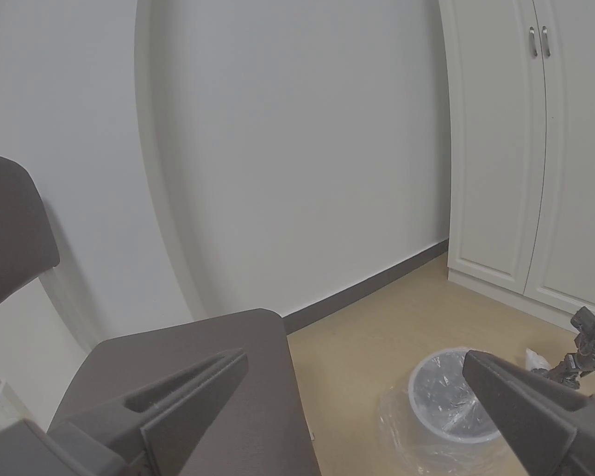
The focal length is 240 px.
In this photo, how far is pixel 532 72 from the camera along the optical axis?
44.0 centimetres

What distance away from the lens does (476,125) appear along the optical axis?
0.706 meters

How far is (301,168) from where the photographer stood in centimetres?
82.4

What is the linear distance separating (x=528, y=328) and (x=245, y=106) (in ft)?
4.271

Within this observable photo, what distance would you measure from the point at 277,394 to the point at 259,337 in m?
0.107

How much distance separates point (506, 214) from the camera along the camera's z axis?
69.0 centimetres

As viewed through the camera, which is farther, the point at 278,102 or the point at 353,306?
the point at 353,306

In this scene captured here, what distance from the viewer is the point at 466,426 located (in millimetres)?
337

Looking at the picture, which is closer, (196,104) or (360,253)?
(196,104)

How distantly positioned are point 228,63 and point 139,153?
1.466 ft

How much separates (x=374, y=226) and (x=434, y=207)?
458 millimetres

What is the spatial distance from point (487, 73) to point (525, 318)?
100.1 cm

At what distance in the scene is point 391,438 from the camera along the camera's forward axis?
0.385 metres

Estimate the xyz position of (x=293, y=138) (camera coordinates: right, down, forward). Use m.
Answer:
(-0.023, -0.334, 0.783)

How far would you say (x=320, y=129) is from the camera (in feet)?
2.664

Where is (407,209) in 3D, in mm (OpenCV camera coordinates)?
(533, -145, 1088)

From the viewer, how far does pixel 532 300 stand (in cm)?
65.4

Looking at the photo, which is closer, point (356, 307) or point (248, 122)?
point (248, 122)

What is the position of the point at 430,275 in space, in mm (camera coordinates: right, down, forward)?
(711, 207, 1157)

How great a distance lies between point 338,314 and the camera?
102.6cm

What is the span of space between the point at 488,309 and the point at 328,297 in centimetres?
71.5
